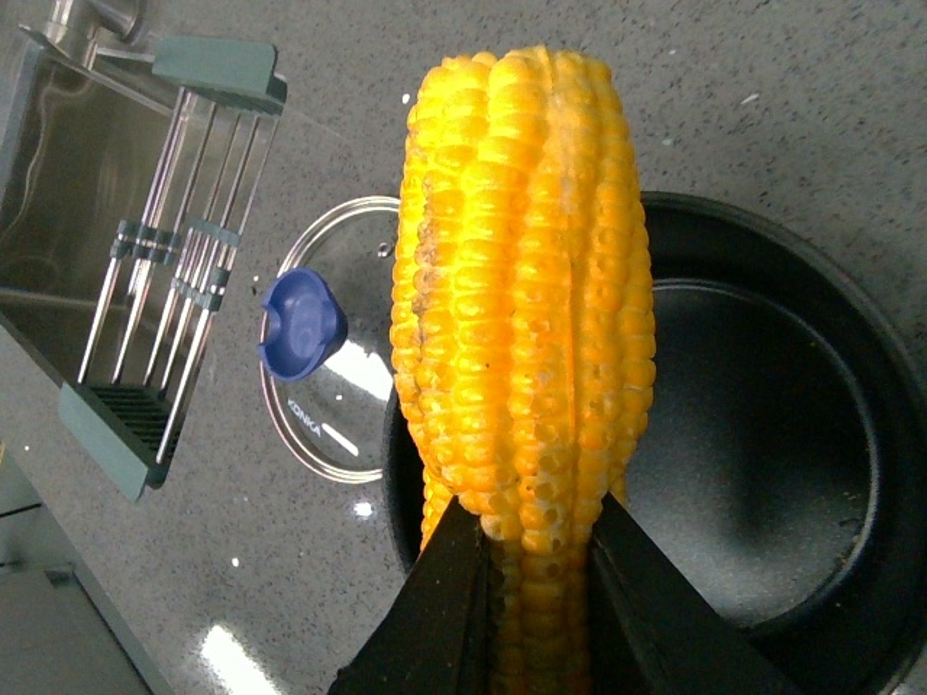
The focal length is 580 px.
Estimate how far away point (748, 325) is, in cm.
22.2
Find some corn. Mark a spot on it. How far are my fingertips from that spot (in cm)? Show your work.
Where the fingertips would meet: at (509, 484), depth ≈ 10.0 cm
Corn: at (523, 332), depth ≈ 8.2 cm
Forward = object depth − fingertip depth = 8.2 − 10.0 = -1.8 cm
Right of the fingertips ≈ 0.1 cm
Down from the fingertips ≈ -2.6 cm
Distance = √(forward² + right² + down²) = √((-1.8)² + 0.1² + (-2.6)²) = 3.2 cm
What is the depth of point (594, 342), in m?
0.09
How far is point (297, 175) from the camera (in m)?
0.40
